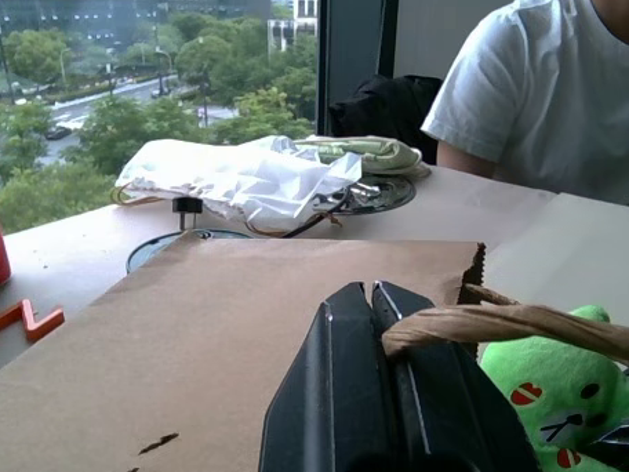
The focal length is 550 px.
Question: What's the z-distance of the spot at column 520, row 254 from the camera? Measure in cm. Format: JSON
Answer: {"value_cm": 51.9}

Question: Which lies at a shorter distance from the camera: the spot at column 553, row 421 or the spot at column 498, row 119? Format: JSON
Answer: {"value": "spot at column 553, row 421"}

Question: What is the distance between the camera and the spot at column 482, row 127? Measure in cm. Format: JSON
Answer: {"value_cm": 85.4}

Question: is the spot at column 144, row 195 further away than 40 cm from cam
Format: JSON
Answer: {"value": true}

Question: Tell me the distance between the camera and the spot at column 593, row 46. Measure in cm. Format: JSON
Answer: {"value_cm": 81.9}

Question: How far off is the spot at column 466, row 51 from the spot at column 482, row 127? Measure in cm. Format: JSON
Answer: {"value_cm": 12.8}

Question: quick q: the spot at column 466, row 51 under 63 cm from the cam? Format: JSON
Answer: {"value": false}

